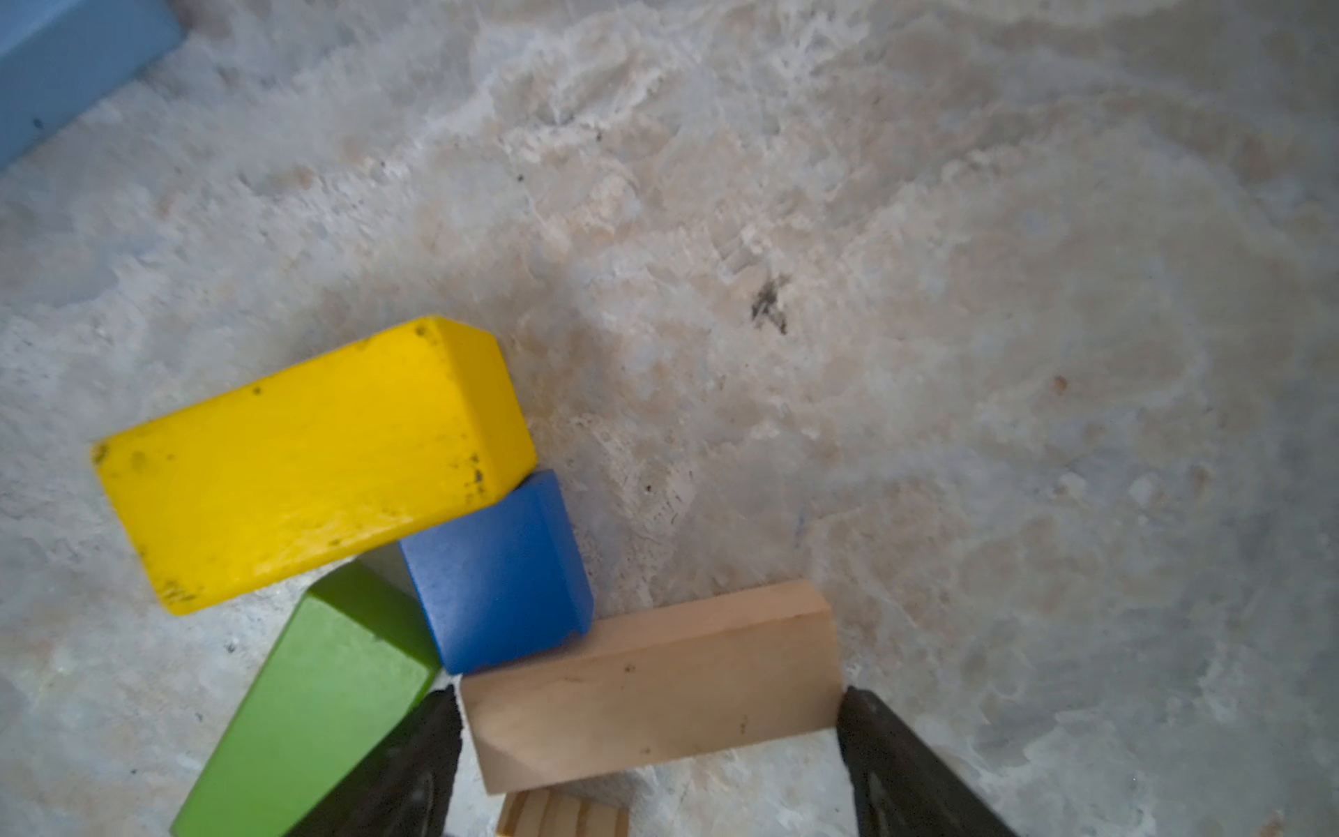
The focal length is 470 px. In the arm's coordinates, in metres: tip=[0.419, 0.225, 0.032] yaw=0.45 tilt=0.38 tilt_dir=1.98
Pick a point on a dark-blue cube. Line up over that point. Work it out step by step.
Dark-blue cube: at (499, 572)
Going straight down, the gripper lands at: (639, 721)
Gap right in the picture ~ -0.027 m
Gap up in the picture ~ 0.030 m
Picture right, in the arm's axes = (cos(yaw), sin(yaw)) = (cos(0.45), sin(0.45)) = (0.900, 0.435)
Picture up, in the arm's axes = (-sin(yaw), cos(yaw)) = (-0.435, 0.900)
Move = gap right * picture right + gap up * picture up = -0.027 * (0.900, 0.435) + 0.030 * (-0.435, 0.900) = (-0.037, 0.015) m
Goal = tip + move = (0.419, 0.225) + (-0.037, 0.015) = (0.382, 0.240) m
Distance to move = sqrt((-0.037)**2 + 0.015**2) = 0.040 m
Lined up already (within 0.02 m)? 0.040 >= 0.02, so no
